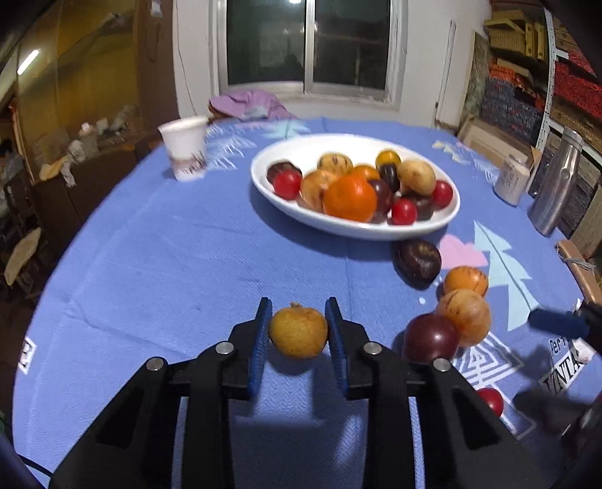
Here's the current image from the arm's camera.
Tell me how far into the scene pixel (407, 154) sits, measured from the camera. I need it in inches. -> Maybe 12 in.
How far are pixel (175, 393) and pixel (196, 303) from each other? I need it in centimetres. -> Around 10 cm, point to point.
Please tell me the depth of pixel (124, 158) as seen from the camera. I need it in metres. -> That's 0.74 m.
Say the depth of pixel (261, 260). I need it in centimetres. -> It's roughly 19 cm from the lens.
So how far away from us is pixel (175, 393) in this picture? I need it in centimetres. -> Depth: 6 cm.
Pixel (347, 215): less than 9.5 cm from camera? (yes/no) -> no
